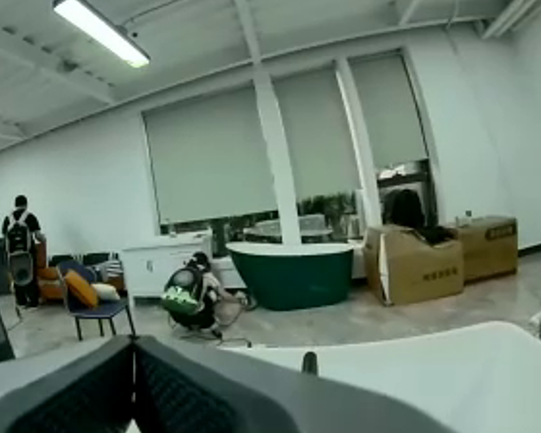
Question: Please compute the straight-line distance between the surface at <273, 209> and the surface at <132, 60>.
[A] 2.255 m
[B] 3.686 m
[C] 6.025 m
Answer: A

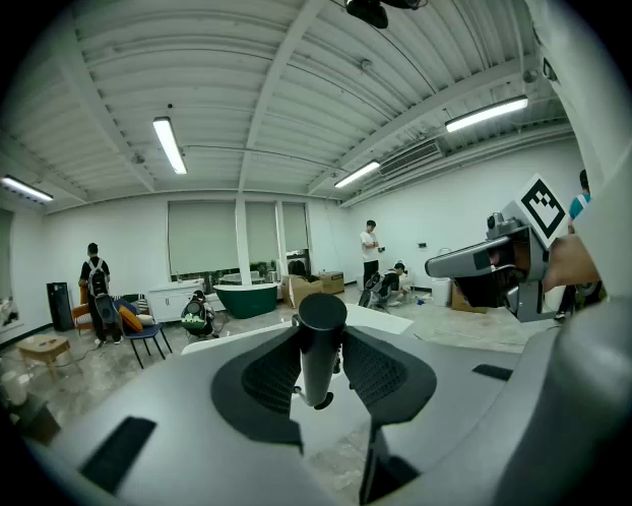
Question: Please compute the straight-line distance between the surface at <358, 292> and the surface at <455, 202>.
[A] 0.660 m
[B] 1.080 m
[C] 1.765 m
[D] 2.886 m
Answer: D

